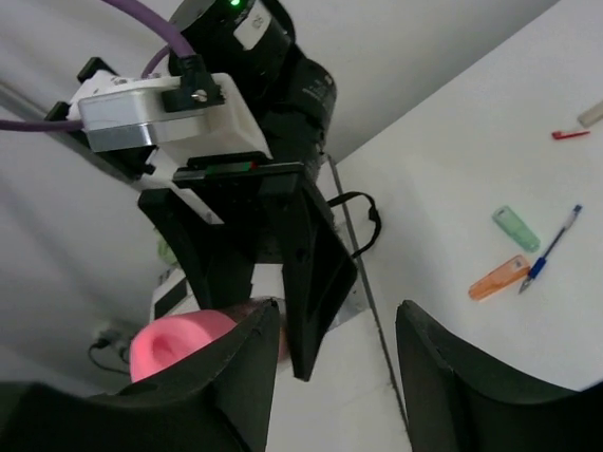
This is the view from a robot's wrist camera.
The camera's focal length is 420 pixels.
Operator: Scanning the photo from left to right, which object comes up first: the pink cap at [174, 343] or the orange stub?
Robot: the pink cap
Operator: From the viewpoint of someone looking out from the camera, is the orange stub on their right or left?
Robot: right
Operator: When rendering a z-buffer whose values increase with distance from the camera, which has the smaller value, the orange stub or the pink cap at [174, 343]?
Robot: the pink cap
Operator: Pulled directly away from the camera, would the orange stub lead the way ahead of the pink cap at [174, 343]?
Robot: yes
